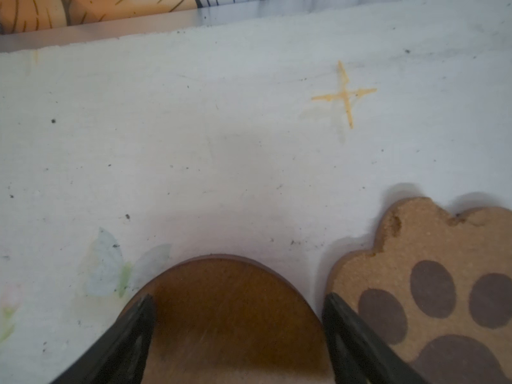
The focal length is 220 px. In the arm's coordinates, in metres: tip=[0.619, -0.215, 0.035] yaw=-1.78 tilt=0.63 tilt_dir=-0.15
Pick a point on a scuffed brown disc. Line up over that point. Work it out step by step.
Scuffed brown disc: at (238, 330)
Where the gripper would land: (238, 306)
Error right in the picture: about 0.000 m
Error up in the picture: about -0.010 m
Picture right, in the arm's axes = (cos(yaw), sin(yaw)) = (cos(-1.78), sin(-1.78)) = (-0.208, -0.978)
Picture up, in the arm's axes = (-sin(yaw), cos(yaw)) = (0.978, -0.208)
Move = error right * picture right + error up * picture up = 0.000 * (-0.208, -0.978) + (-0.010) * (0.978, -0.208) = (-0.010, 0.002) m
Target = tip + move = (0.619, -0.215) + (-0.010, 0.002) = (0.609, -0.213) m
Distance to move = sqrt((-0.010)^2 + 0.002^2) = 0.010 m
Lined up to begin with (within 0.02 m)? 0.010 < 0.02, so yes
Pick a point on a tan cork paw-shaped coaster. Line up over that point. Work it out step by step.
Tan cork paw-shaped coaster: at (451, 290)
Where the gripper would land: (238, 306)
Error right in the picture: about 0.100 m
Error up in the picture: about 0.005 m
Picture right, in the arm's axes = (cos(yaw), sin(yaw)) = (cos(-1.78), sin(-1.78)) = (-0.208, -0.978)
Picture up, in the arm's axes = (-sin(yaw), cos(yaw)) = (0.978, -0.208)
Move = error right * picture right + error up * picture up = 0.100 * (-0.208, -0.978) + 0.005 * (0.978, -0.208) = (-0.016, -0.099) m
Target = tip + move = (0.619, -0.215) + (-0.016, -0.099) = (0.603, -0.314) m
Distance to move = sqrt((-0.016)^2 + (-0.099)^2) = 0.100 m
Lined up to begin with (within 0.02 m)? 0.100 >= 0.02, so no
